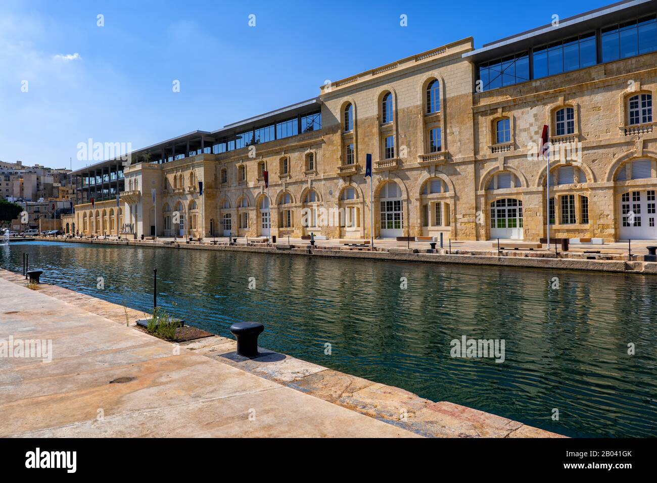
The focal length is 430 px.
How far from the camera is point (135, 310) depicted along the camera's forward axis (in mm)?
11594

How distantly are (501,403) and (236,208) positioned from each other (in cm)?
5436

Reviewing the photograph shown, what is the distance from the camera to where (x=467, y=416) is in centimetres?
470

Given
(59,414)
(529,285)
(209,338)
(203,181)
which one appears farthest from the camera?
(203,181)

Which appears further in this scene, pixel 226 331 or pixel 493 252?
pixel 493 252

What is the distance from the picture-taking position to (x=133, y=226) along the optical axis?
2884 inches

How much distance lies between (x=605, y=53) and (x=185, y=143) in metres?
55.9

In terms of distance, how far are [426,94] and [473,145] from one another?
701cm

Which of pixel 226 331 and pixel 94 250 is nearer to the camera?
pixel 226 331

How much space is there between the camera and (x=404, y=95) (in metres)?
39.3

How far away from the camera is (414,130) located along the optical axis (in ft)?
127

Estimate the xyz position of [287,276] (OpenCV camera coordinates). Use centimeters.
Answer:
(-199, 169, 2122)

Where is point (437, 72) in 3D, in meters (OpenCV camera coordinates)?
(9.29, -14.35, 36.88)

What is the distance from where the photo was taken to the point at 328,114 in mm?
45875

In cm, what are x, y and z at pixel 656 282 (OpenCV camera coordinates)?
(1250, 157, 1656)

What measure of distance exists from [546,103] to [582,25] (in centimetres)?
530

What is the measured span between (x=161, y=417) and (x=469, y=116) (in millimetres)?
35306

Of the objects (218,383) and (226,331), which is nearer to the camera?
(218,383)

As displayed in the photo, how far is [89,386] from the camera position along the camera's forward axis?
211 inches

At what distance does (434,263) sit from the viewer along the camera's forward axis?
82.1 feet

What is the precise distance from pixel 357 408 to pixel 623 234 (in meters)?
30.6

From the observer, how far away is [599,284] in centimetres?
1644

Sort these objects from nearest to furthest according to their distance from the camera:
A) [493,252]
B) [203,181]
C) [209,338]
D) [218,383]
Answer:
[218,383]
[209,338]
[493,252]
[203,181]
